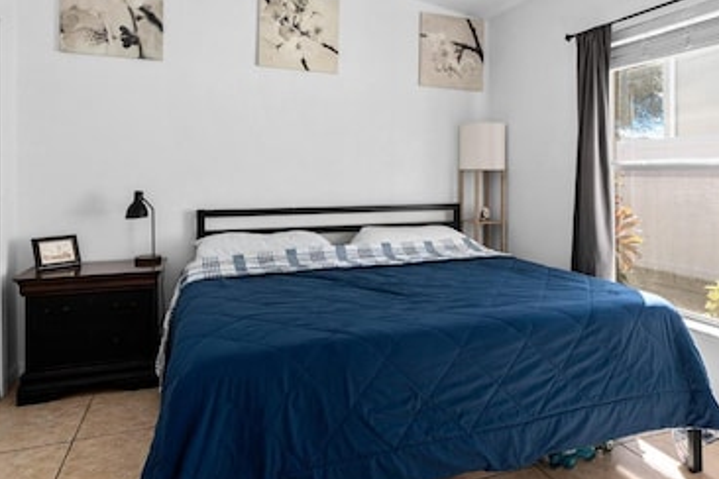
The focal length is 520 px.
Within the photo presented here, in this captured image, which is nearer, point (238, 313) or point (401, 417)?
point (401, 417)

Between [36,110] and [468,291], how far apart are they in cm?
290

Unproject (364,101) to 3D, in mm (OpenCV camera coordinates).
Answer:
(49, -1119, 4051)

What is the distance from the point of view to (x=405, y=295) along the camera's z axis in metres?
2.53

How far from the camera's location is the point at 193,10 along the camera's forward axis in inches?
140

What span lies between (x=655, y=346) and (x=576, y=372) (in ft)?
1.36

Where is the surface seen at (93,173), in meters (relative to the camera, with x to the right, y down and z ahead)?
(-1.73, -0.45, 3.50)

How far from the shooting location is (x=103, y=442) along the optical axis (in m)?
2.78

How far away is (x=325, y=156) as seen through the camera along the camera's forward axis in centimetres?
399

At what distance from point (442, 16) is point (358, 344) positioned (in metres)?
3.30

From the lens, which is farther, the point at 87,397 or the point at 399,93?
the point at 399,93

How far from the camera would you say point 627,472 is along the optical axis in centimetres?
243

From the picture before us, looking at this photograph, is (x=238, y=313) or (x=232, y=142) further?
(x=232, y=142)

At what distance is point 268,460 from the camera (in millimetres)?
1710

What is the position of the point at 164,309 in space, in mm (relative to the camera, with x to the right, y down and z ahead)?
(-1310, 441, 3733)

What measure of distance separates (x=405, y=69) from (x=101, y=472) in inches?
129

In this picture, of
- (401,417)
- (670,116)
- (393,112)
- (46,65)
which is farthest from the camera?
(393,112)

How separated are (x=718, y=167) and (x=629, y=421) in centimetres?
142

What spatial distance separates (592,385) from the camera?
2110 millimetres

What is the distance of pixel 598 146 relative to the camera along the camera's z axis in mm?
3116

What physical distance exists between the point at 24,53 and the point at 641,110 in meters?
3.87

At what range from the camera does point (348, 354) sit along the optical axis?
184 centimetres

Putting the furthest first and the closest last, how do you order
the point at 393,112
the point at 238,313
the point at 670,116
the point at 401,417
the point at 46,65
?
the point at 393,112, the point at 46,65, the point at 670,116, the point at 238,313, the point at 401,417
